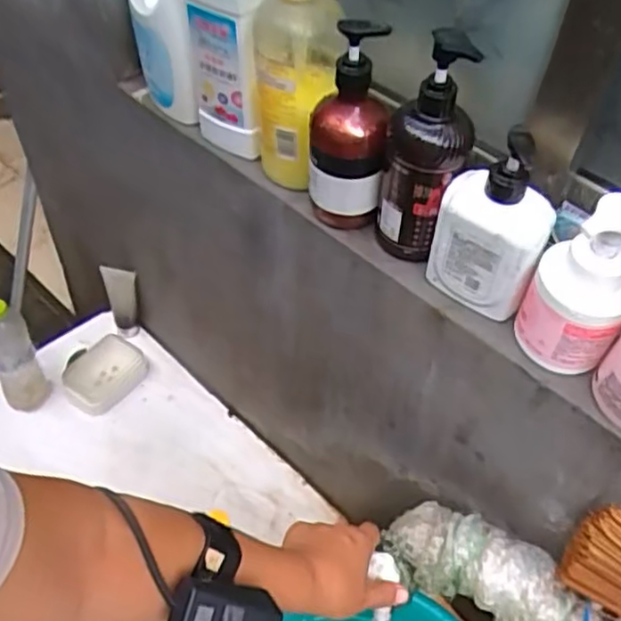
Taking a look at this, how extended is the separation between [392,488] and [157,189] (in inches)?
19.21

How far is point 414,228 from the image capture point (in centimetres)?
60.6

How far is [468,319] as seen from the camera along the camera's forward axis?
59.9cm

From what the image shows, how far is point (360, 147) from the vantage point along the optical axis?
0.582 metres

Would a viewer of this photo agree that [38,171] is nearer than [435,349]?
No

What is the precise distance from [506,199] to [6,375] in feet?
2.840

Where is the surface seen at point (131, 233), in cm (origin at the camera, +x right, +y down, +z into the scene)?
(-27.2, -11.7, 102.7)

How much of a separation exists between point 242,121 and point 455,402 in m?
0.351

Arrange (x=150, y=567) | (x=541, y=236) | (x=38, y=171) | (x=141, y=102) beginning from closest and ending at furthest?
1. (x=150, y=567)
2. (x=541, y=236)
3. (x=141, y=102)
4. (x=38, y=171)

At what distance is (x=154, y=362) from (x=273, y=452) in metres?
0.273

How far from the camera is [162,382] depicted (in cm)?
117.5

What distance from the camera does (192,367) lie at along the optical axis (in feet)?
3.756

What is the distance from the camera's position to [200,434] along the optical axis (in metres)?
1.116

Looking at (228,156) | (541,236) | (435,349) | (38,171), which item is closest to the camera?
(541,236)

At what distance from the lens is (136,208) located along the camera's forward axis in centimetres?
95.7

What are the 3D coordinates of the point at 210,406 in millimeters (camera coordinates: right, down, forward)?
(-167, 160, 1147)

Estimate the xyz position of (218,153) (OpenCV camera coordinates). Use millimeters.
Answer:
(-101, -172, 736)

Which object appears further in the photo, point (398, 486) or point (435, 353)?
point (398, 486)

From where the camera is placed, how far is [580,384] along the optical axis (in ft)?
1.852

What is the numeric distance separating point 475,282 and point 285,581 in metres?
0.283

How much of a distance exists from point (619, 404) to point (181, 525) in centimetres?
33.5

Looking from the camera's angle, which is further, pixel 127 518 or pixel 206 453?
pixel 206 453

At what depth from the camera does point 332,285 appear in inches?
27.41
